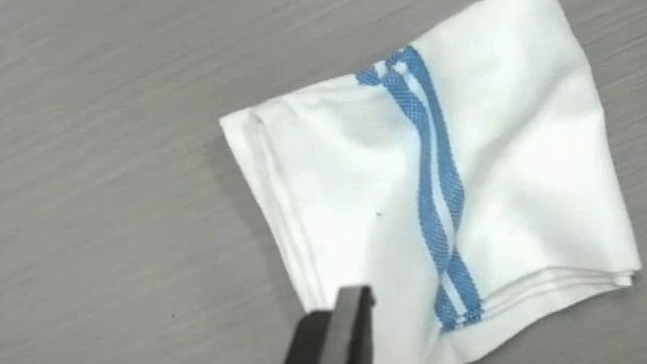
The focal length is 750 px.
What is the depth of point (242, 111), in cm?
35.5
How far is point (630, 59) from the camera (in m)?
0.339
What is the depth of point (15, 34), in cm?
35.6
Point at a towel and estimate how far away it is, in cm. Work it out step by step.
Pixel: (426, 165)
Edges: (287, 270), (604, 120)
Span in pixels = sqrt((604 - 287)^2 + (270 - 120)^2) = 351 px
Actual span: about 16.5 cm
Distance from the camera = focal length * actual span / span in pixels = 750 * 16.5 / 351 = 35.3 cm
